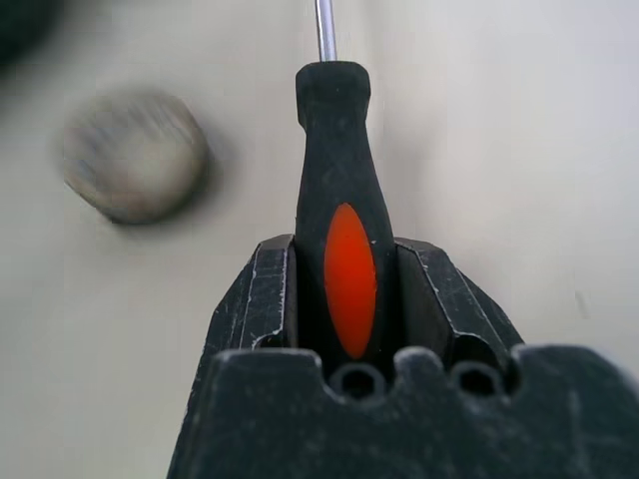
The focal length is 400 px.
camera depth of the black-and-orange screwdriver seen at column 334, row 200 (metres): 0.09
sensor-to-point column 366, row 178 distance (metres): 0.09
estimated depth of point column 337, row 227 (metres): 0.08
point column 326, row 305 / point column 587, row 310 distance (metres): 0.09
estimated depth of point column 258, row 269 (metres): 0.07
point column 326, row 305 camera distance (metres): 0.08
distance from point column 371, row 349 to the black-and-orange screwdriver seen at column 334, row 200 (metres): 0.03
